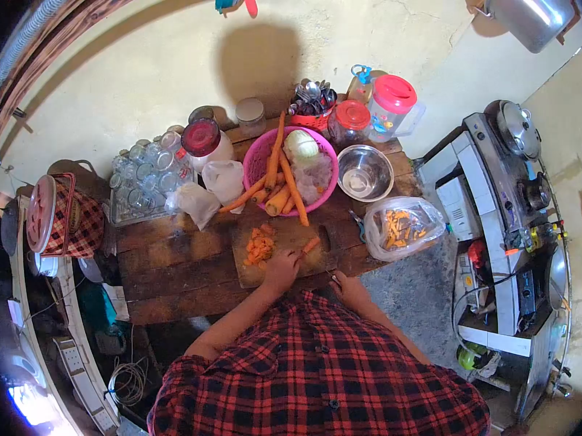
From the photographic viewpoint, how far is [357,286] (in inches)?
19.94

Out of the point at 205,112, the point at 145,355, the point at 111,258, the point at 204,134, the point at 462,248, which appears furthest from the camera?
the point at 462,248

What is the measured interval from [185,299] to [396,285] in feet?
4.370

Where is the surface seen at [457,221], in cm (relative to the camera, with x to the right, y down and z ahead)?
(127.0, 3.9, 137.2)

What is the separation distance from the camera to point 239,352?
0.244m

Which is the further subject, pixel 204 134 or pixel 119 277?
pixel 119 277

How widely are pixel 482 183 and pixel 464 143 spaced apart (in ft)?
0.932

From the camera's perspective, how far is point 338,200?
0.667 metres

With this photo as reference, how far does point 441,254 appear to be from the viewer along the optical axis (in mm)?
1451

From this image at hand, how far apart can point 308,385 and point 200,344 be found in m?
0.262

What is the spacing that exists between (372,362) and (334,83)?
0.760 m

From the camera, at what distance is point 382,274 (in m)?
1.416

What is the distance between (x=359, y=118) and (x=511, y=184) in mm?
1031

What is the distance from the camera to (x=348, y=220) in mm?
651

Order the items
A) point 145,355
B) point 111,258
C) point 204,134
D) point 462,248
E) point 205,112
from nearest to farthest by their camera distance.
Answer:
point 204,134 → point 205,112 → point 111,258 → point 145,355 → point 462,248

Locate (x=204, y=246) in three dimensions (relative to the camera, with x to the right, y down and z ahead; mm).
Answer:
(-260, 85, 635)

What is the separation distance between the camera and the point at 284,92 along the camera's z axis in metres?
0.633

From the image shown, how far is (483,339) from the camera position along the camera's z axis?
0.986 metres

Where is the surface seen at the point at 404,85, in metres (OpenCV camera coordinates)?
(0.318, -0.380, 0.496)

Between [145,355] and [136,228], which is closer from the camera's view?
[136,228]

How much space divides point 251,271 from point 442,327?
1.641 m

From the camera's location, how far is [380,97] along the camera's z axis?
523 mm

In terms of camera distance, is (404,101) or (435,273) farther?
(435,273)
